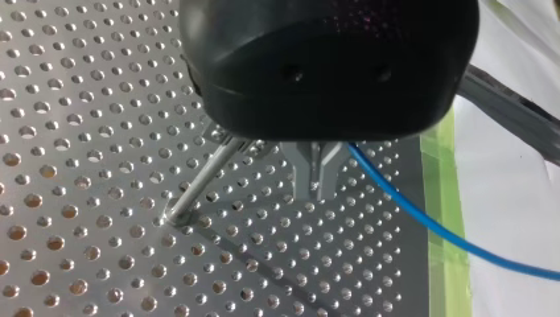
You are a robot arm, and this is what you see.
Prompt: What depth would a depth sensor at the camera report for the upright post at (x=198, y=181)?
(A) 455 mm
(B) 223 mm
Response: (B) 223 mm

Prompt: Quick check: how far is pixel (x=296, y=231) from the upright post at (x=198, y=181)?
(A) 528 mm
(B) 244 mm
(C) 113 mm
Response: (C) 113 mm

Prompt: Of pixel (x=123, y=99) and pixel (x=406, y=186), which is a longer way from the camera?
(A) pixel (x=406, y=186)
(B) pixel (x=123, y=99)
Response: (A) pixel (x=406, y=186)

